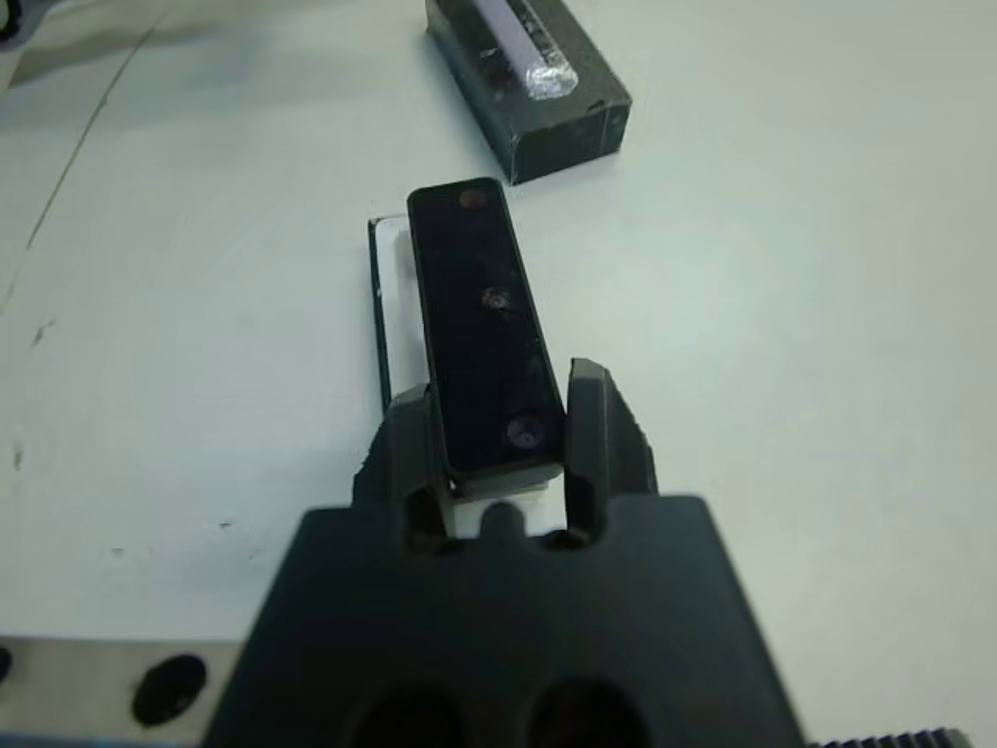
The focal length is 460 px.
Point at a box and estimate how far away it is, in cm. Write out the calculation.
Position in the image: (549, 102)
Endpoints: (469, 103), (588, 39)
Size in pixels = sqrt((588 - 469)^2 + (103 - 39)^2) = 135 px
True size: about 5.9 cm
Distance from the camera = focal length * true size / size in pixels = 460 * 5.9 / 135 = 20.1 cm
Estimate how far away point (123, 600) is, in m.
0.148
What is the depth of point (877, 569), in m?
0.154
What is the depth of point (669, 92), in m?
0.228
